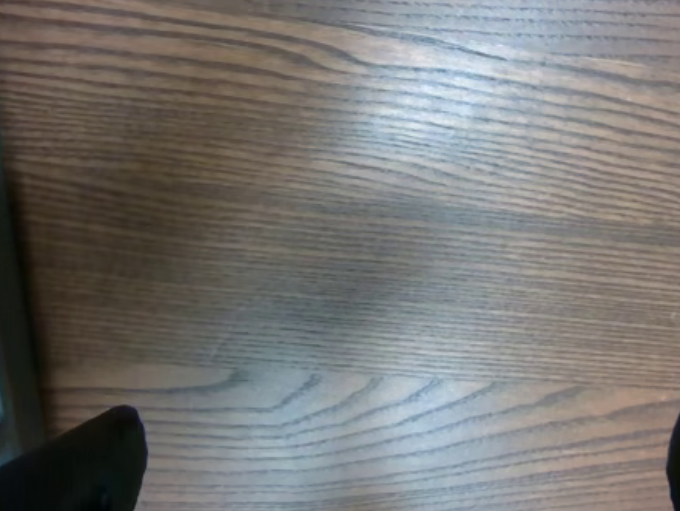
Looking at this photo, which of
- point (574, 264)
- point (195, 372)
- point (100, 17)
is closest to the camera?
point (100, 17)

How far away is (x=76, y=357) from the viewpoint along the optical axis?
26.0 cm

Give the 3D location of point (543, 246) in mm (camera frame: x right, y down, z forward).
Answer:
(101, -5, 238)

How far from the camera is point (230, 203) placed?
9.28 inches

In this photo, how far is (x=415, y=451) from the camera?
0.273 meters

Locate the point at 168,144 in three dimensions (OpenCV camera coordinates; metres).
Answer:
(-0.074, -0.049, 0.229)

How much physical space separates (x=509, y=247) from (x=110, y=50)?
0.644 feet

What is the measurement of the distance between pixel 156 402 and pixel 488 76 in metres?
0.227

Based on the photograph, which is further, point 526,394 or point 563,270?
point 526,394

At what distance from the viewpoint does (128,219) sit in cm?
23.9

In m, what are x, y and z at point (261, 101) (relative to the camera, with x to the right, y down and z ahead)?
(-0.033, -0.067, 0.222)

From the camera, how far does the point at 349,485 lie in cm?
28.0

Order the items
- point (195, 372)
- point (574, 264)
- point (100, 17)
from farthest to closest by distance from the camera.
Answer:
1. point (195, 372)
2. point (574, 264)
3. point (100, 17)

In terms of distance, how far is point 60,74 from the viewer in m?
0.222

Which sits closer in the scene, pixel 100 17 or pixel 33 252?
pixel 100 17

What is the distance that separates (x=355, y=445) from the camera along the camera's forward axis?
10.72 inches

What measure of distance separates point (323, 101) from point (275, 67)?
0.079 ft

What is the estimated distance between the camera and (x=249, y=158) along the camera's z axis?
23.0 cm

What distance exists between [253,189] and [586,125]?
157 mm

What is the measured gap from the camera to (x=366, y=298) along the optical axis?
24.8 cm

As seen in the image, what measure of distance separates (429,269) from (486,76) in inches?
3.65

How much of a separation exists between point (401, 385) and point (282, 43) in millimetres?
173
